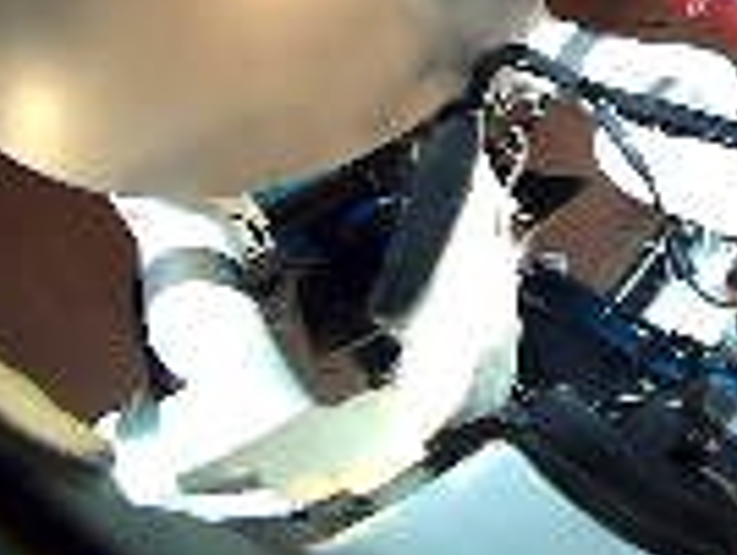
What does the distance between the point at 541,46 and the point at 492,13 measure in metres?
0.074

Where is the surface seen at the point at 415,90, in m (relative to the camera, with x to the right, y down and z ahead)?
(0.041, -0.176, 0.403)

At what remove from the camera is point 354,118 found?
39.9cm

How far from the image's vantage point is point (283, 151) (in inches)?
15.68

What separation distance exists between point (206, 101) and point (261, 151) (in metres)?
0.065

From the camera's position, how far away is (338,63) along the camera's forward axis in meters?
0.355

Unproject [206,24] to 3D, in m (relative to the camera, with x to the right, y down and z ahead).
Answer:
(-0.136, -0.162, 0.299)

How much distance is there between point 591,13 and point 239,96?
165.8cm

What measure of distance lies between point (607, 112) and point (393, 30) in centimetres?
20.7

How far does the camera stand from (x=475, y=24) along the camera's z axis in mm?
376

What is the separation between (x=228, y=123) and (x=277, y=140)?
46 mm

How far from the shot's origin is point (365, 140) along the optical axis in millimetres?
420

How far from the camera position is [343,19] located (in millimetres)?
327

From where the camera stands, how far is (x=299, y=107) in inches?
14.69

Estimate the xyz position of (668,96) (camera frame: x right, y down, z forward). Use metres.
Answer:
(0.261, -0.129, 0.300)

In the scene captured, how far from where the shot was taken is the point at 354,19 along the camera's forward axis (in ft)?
1.082

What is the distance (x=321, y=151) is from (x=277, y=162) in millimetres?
42

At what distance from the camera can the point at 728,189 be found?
0.861ft
